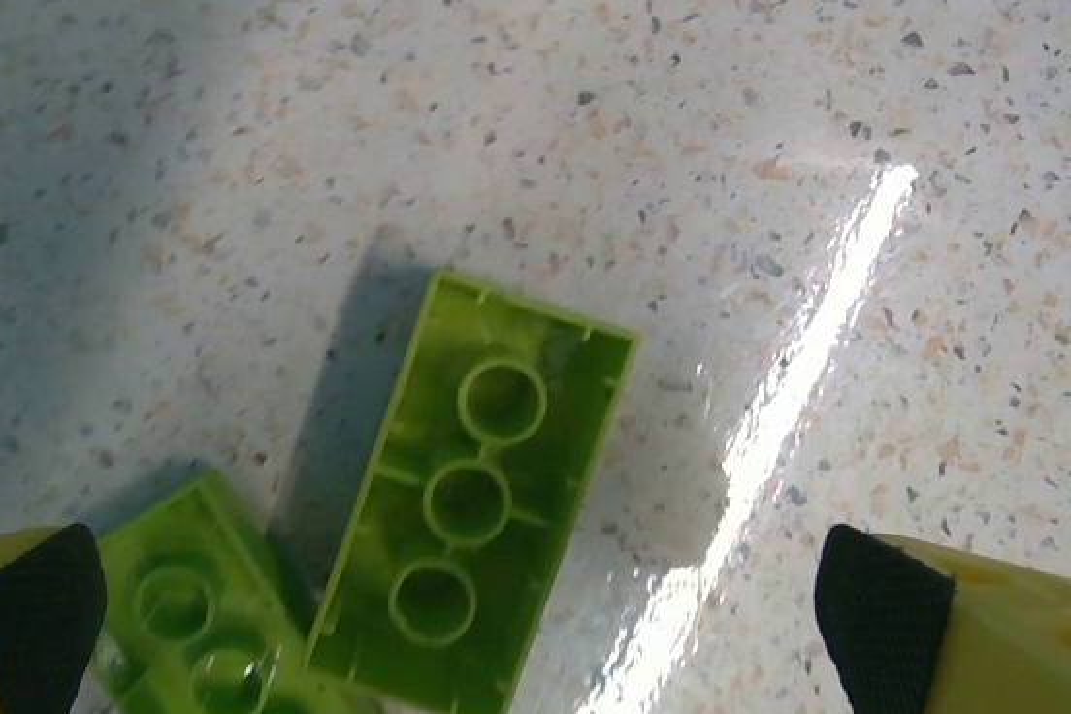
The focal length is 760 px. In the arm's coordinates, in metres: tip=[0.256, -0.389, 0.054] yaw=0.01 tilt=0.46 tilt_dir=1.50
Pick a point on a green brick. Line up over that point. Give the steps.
Green brick: at (499, 412)
Where the gripper would land: (455, 520)
Gap right in the picture ≈ 0.006 m
Gap up in the picture ≈ 0.016 m
Picture right, in the arm's axes = (cos(yaw), sin(yaw)) = (cos(0.01), sin(0.01)) = (1.000, 0.010)
Picture up, in the arm's axes = (-sin(yaw), cos(yaw)) = (-0.010, 1.000)
Move = gap right * picture right + gap up * picture up = 0.006 * (1.000, 0.010) + 0.016 * (-0.010, 1.000) = (0.006, 0.016) m
Goal = tip + move = (0.256, -0.389) + (0.006, 0.016) = (0.262, -0.373) m
Distance to move = sqrt(0.006^2 + 0.016^2) = 0.017 m
Lined up before moving (within 0.02 m)? 0.017 < 0.02, so yes
